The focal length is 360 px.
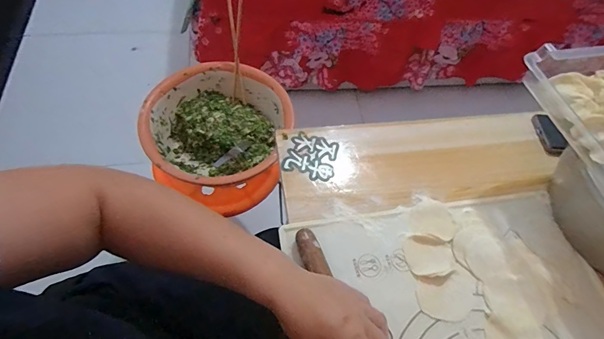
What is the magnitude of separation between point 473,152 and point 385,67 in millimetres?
718

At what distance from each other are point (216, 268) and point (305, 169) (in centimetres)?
22.4

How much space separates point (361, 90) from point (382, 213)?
2.933 ft

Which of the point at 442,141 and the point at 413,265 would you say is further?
the point at 442,141

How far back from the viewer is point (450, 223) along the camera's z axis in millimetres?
492

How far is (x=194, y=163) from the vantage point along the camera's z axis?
2.518 ft

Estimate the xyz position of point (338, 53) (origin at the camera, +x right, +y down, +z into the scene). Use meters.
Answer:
(0.114, -0.362, 1.119)

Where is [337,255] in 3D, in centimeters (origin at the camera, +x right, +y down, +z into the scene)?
(4.5, 10.9, 45.2)

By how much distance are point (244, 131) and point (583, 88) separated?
22.09 inches

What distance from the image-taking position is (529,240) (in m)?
0.485

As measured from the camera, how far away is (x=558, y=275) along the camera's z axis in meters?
0.460

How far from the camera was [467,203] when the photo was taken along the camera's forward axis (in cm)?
50.9

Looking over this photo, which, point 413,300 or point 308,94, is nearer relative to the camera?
point 413,300

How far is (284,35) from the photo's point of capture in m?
1.061

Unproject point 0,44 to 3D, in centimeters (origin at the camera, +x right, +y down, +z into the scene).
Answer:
(-107.3, -44.5, 127.4)

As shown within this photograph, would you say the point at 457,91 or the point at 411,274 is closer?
the point at 411,274

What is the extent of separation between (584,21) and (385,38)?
0.646m

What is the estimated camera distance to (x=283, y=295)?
334 millimetres

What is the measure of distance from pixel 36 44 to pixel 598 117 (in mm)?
1651

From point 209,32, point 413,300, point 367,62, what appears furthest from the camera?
point 367,62

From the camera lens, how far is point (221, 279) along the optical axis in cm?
33.8

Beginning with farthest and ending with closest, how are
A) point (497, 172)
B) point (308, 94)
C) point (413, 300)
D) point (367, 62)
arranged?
point (308, 94) → point (367, 62) → point (497, 172) → point (413, 300)

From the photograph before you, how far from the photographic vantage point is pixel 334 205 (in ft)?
1.608
